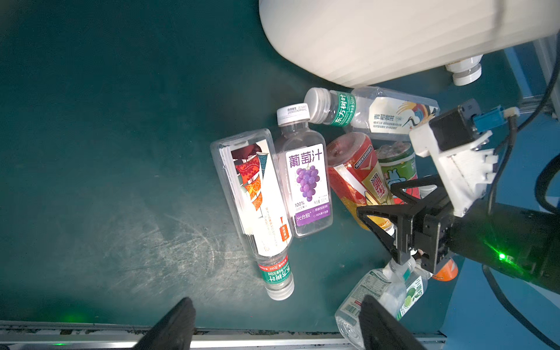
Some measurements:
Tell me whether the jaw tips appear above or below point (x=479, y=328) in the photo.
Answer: above
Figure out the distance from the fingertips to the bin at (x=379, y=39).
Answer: 0.208 meters
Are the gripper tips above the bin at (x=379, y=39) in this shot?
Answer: no
